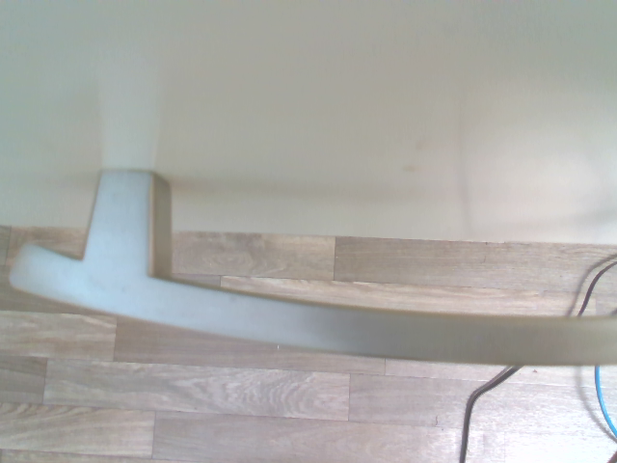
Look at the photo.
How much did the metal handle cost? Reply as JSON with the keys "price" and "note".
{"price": null, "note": "The photo can't show what the handle cost."}
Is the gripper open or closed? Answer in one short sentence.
I can't tell, because no gripper fingers can be made out in the photo.
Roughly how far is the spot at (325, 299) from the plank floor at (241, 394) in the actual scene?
18 cm
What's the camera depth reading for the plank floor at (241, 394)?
83 cm
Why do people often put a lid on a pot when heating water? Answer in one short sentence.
A lid keeps the heat in, so the water boils sooner.
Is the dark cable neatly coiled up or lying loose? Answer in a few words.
Lying loose
